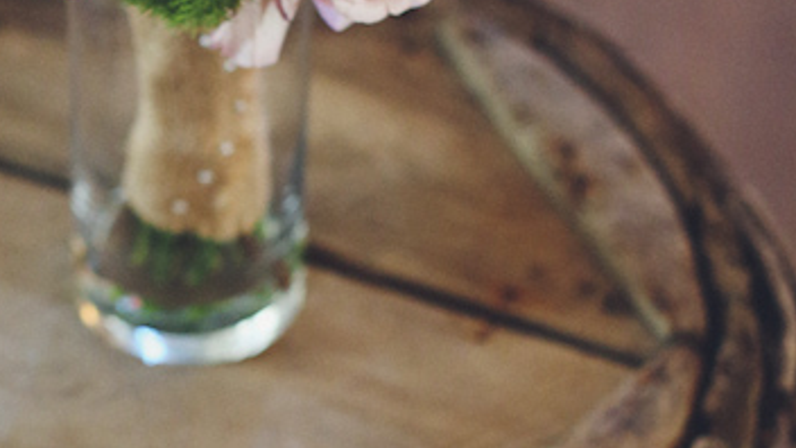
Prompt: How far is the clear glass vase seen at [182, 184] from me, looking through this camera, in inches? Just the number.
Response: 39.7

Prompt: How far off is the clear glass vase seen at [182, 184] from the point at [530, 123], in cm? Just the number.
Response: 19.1

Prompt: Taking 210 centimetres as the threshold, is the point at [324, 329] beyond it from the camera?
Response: No

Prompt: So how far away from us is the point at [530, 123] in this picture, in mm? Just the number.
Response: 1132

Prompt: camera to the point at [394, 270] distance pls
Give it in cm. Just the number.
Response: 108.3

